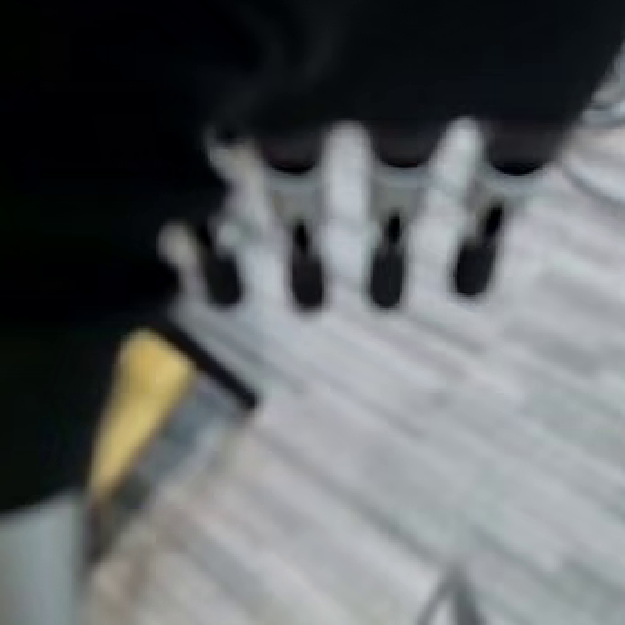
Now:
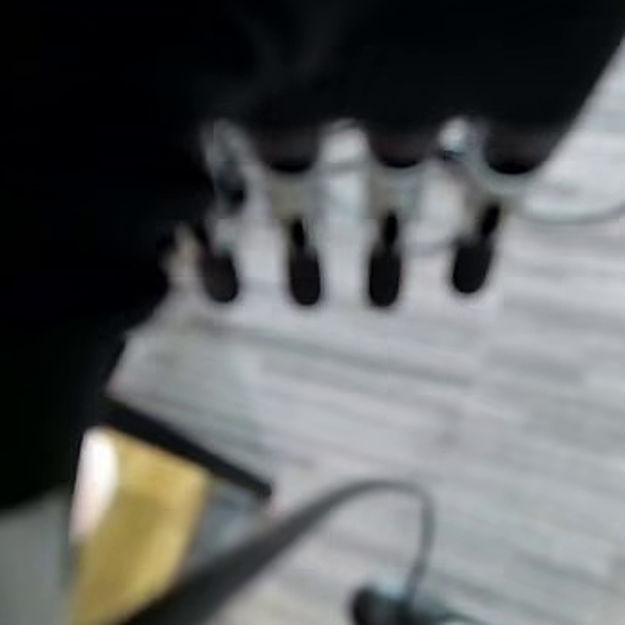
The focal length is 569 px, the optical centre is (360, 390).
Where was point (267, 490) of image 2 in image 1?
[252, 401]
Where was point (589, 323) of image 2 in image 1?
[623, 319]
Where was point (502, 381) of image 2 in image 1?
[514, 355]
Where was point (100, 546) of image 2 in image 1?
hidden
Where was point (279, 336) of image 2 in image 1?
hidden
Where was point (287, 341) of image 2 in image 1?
hidden
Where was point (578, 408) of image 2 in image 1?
[582, 402]
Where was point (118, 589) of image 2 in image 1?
hidden
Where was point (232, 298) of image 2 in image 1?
on the gripper
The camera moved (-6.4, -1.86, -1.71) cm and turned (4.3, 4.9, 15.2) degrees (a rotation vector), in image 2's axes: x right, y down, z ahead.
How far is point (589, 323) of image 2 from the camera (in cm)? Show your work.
In image 1: (623, 319)
Lens distortion: small
With the camera's turn undone = (623, 319) rotated by (-4.3, -4.9, -15.2) degrees = (543, 306)
Disparity in x = 543 - 589 = -46 px
Pixels from centre = 543 - 360 = 183 px
Depth = (focal length * move right - pixels from centre * move ahead) / disparity = (569 * (-6.4) - 183 * (-1.71)) / (-46) = (-3641.6 - (-312.93)) / (-46) = -3328.67 / (-46) = 72.4 cm
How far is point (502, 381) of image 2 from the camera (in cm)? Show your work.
In image 1: (514, 355)
Lens distortion: small
With the camera's turn undone = (514, 355) rotated by (-4.3, -4.9, -15.2) degrees = (454, 366)
Disparity in x = 454 - 502 = -48 px
Pixels from centre = 454 - 360 = 94 px
Depth = (focal length * move right - pixels from centre * move ahead) / disparity = (569 * (-6.4) - 94 * (-1.71)) / (-48) = (-3641.6 - (-160.74)) / (-48) = -3480.86 / (-48) = 72.5 cm
